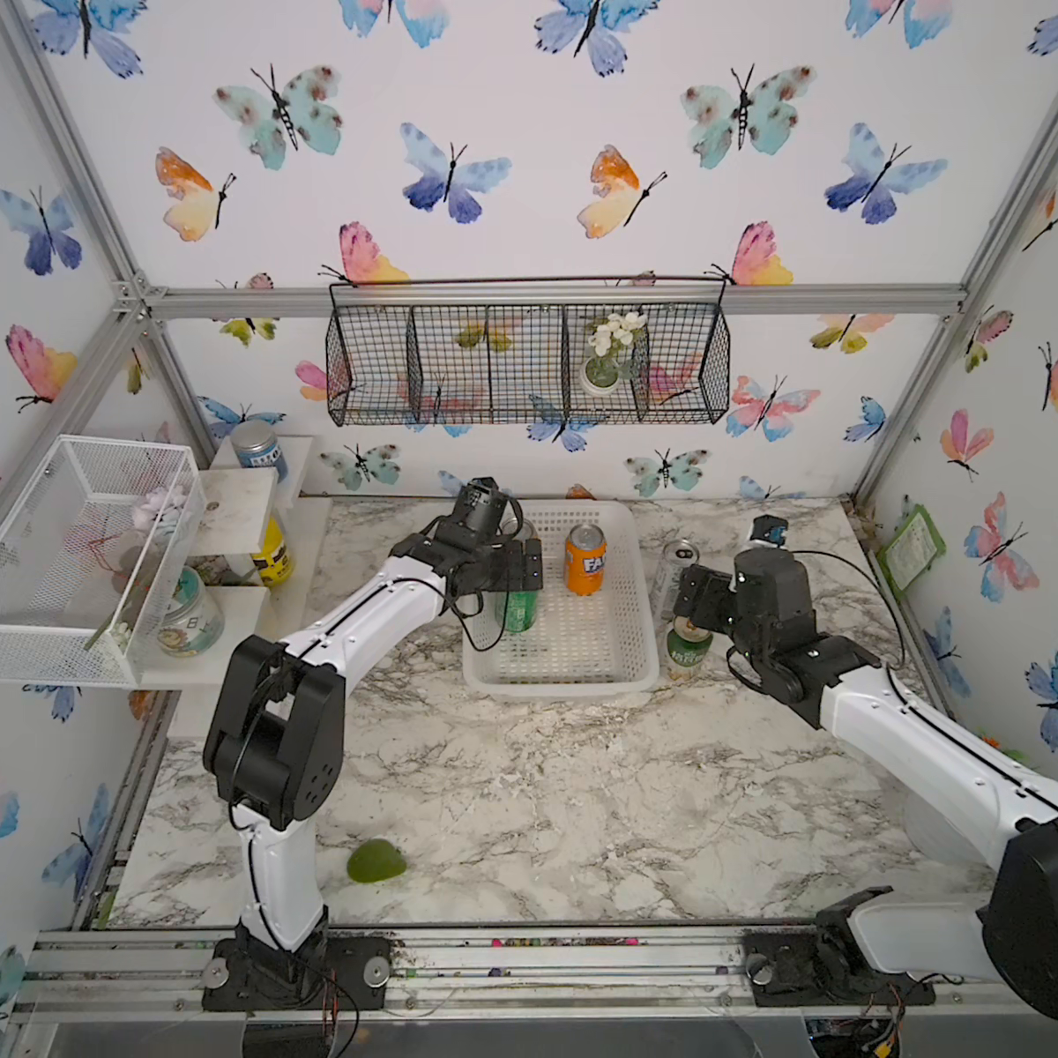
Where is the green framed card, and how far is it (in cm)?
(918, 542), 110.3 cm
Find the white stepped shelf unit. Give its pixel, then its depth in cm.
(288, 498), 102.1 cm
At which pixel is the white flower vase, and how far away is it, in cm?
(614, 341), 90.8 cm
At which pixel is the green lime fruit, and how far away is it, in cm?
(382, 856), 82.1 cm
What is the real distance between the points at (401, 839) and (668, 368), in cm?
78.0
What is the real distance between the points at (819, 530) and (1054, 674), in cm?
42.8
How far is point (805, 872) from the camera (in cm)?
82.3
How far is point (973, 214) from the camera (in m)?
0.881
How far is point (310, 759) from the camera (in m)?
0.498
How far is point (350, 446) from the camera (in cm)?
118.1
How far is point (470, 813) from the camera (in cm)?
87.4
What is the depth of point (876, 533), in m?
1.234
